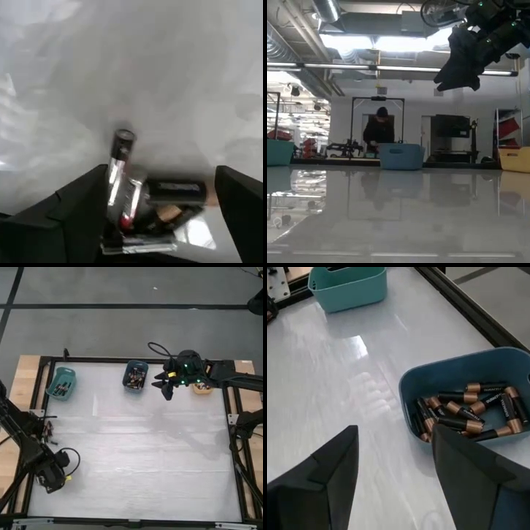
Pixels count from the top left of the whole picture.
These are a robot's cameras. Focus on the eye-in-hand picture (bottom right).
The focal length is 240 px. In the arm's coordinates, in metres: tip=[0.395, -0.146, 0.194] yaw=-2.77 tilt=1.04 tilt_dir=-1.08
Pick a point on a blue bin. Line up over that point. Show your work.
Blue bin: pixel (470, 369)
Going straight down, the gripper lands at: (419, 519)
Gap right in the picture ~ 0.087 m
Gap up in the picture ~ 0.162 m
Picture right, in the arm's axes = (cos(yaw), sin(yaw)) = (cos(-2.77), sin(-2.77)) = (-0.932, -0.363)
Picture up, in the arm's axes = (-sin(yaw), cos(yaw)) = (0.363, -0.932)
Move = gap right * picture right + gap up * picture up = 0.087 * (-0.932, -0.363) + 0.162 * (0.363, -0.932) = (-0.022, -0.183) m
Goal = tip + move = (0.395, -0.146) + (-0.022, -0.183) = (0.373, -0.329) m
Length of the move = sqrt((-0.022)**2 + (-0.183)**2) = 0.184 m
Lined up already (within 0.02 m)? 0.184 >= 0.02, so no
